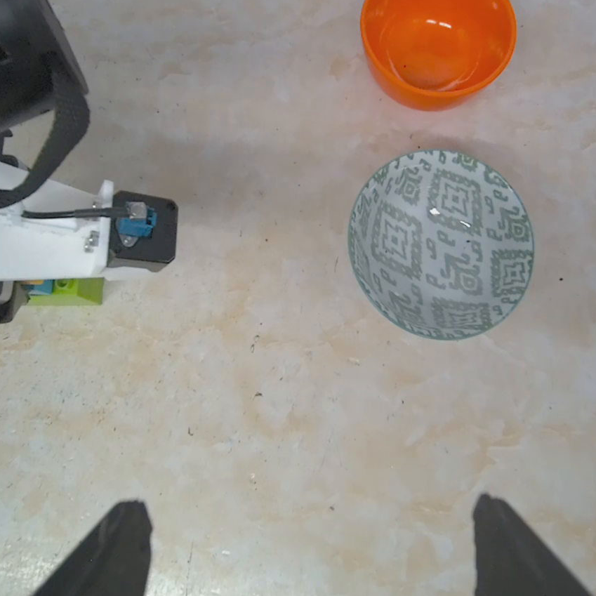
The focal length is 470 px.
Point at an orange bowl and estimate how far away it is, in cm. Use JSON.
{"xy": [436, 15], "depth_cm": 36.1}
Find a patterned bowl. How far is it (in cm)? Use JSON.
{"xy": [441, 229], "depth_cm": 32.9}
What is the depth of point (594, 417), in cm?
31.6
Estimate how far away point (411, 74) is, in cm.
37.0
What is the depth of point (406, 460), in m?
0.31
